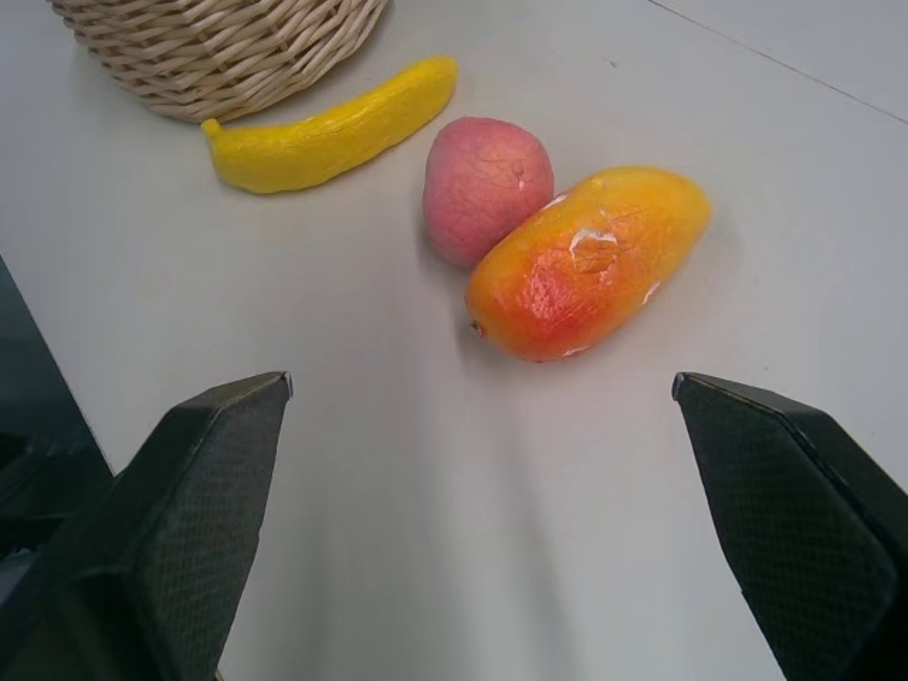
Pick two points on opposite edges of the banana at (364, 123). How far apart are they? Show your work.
Physical size ≈ 12.8 cm
Endpoints: (215, 165), (447, 101)
Size in pixels = sqrt((447 - 215)^2 + (165 - 101)^2) = 241 px
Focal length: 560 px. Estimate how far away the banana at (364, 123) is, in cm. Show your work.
Depth = focal length * physical size / size in pixels = 560 * 12.8 / 241 = 29.7 cm
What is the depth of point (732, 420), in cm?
8.4
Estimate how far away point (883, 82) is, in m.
0.289
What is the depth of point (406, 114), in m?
0.293
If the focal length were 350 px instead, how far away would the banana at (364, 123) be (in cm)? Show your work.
Depth = focal length * physical size / size in pixels = 350 * 12.8 / 241 = 18.6 cm
